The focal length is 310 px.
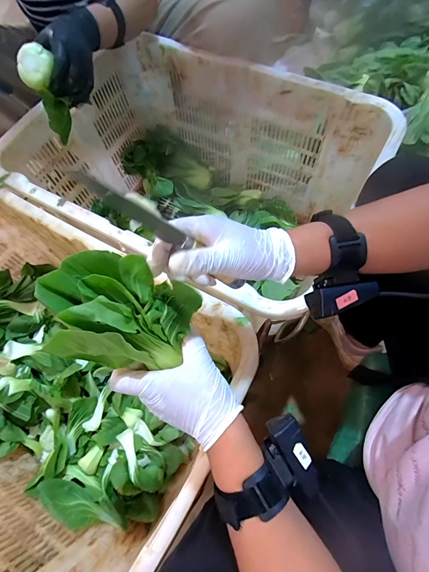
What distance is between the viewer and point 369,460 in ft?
1.257

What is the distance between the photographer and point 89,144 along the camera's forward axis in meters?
0.753

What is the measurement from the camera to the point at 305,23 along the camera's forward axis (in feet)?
3.439

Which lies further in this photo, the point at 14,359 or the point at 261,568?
the point at 14,359

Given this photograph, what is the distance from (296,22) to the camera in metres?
1.058

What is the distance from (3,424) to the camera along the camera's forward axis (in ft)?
2.032

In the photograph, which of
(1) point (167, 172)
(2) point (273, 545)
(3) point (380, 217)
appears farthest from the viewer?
(1) point (167, 172)

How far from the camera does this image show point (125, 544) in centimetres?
57.0

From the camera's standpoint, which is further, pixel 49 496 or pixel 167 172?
pixel 167 172

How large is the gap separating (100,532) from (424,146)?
1054 millimetres

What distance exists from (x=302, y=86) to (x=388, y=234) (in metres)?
0.432

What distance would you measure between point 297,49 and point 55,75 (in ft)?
3.279

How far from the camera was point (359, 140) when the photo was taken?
0.632 metres

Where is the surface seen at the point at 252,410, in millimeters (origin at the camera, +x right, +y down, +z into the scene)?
(88, 288, 712)

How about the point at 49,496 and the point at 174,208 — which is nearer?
the point at 49,496

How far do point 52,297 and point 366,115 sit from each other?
618 millimetres

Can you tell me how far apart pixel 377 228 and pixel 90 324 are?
28.4 centimetres

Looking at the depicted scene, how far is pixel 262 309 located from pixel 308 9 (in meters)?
1.130

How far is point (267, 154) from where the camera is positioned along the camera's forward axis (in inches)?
31.08

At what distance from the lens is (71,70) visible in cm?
48.0

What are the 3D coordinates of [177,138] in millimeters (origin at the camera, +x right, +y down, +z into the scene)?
(-105, -419, 883)

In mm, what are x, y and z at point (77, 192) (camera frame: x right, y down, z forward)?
(-349, -237, 782)

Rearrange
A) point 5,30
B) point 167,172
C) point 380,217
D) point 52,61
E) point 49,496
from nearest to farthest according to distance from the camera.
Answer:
point 380,217 < point 52,61 < point 49,496 < point 5,30 < point 167,172
